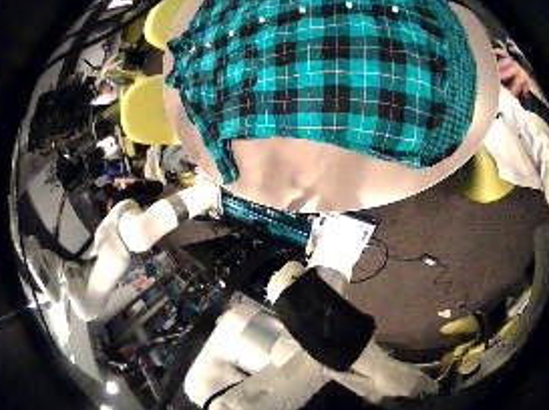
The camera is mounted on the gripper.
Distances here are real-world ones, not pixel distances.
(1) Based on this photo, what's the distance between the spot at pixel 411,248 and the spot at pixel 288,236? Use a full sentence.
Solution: The distance separating the spot at pixel 411,248 and the spot at pixel 288,236 is roughly 1073 mm.
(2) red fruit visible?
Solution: No.
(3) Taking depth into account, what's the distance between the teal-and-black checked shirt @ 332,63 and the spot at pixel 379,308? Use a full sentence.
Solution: The actual distance between the teal-and-black checked shirt @ 332,63 and the spot at pixel 379,308 is close to 2025 mm.
